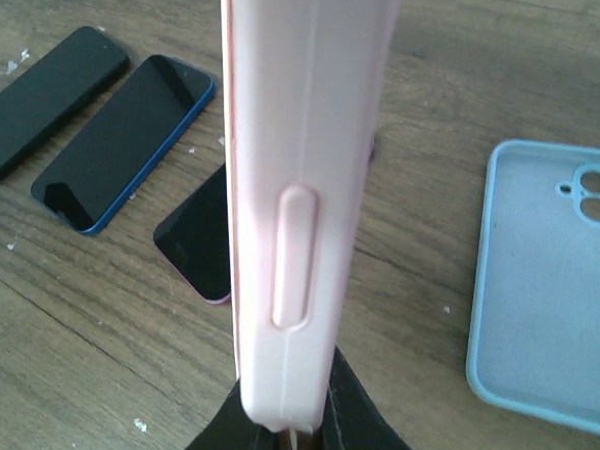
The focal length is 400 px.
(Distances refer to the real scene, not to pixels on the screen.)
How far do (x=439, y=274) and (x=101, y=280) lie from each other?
0.683 feet

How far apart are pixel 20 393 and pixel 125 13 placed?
319 millimetres

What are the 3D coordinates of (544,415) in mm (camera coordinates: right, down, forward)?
(114, 89, 187)

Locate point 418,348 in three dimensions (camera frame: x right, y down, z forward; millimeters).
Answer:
(63, 66, 214)

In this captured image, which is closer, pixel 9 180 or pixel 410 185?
pixel 410 185

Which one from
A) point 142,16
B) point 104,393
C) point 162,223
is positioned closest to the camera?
point 104,393

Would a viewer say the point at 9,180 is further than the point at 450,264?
Yes

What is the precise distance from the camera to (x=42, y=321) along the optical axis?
24.7cm

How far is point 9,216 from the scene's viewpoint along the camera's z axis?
0.927 feet

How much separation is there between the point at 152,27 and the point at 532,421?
1.287 ft

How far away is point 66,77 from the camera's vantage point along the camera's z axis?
320 millimetres

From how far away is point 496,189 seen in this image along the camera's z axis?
9.49 inches

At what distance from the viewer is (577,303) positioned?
209 millimetres

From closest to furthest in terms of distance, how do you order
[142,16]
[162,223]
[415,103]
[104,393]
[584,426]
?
[584,426] < [104,393] < [162,223] < [415,103] < [142,16]

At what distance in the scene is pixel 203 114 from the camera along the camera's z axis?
297 millimetres

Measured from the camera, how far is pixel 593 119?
255 millimetres

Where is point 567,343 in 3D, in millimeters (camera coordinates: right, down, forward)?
(135, 59, 202)

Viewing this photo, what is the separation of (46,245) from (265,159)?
11.36 inches

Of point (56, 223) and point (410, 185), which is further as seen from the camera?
point (56, 223)

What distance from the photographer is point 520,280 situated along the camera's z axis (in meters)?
0.218

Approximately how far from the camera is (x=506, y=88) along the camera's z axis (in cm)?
27.3

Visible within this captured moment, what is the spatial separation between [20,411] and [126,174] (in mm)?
157

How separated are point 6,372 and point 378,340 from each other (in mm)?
224
